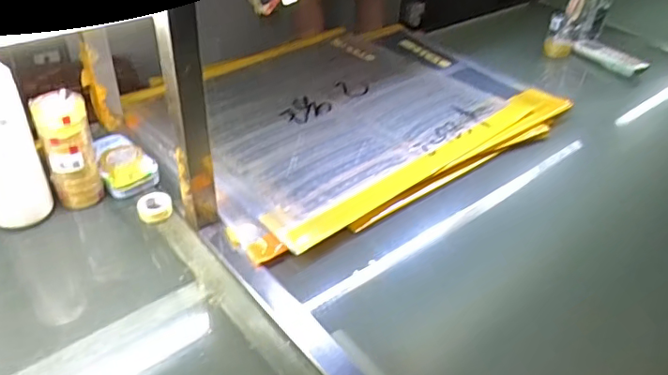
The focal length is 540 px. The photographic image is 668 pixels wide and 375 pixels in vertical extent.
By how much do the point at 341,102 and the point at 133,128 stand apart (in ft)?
1.024

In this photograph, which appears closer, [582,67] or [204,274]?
[204,274]

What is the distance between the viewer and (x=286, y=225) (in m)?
0.620

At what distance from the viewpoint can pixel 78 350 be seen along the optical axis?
0.495 metres

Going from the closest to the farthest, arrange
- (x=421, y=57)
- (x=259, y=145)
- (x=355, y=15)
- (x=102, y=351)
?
(x=102, y=351)
(x=259, y=145)
(x=421, y=57)
(x=355, y=15)

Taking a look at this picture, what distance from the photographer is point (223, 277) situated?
1.879ft

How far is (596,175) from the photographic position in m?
1.212

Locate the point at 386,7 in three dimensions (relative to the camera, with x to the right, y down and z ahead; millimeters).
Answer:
(184, -635, 1903)

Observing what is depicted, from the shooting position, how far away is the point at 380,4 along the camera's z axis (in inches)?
71.92

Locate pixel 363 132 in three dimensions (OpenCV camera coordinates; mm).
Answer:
(43, -79, 776)

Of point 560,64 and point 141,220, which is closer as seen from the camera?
point 141,220

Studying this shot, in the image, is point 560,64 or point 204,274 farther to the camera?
point 560,64

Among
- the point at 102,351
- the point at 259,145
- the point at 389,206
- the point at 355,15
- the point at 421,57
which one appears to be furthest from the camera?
the point at 355,15

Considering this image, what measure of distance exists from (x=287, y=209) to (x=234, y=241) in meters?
0.075

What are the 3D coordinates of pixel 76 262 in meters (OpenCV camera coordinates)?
(-0.332, 0.097, 0.695)

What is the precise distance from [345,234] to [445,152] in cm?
20.3

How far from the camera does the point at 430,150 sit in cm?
74.9

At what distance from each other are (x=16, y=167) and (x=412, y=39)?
70.5cm

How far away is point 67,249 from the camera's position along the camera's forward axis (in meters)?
0.676

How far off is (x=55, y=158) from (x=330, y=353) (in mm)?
363

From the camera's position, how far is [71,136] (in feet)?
1.903

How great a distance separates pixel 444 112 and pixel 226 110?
12.98 inches

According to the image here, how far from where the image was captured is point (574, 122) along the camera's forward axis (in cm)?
114.2
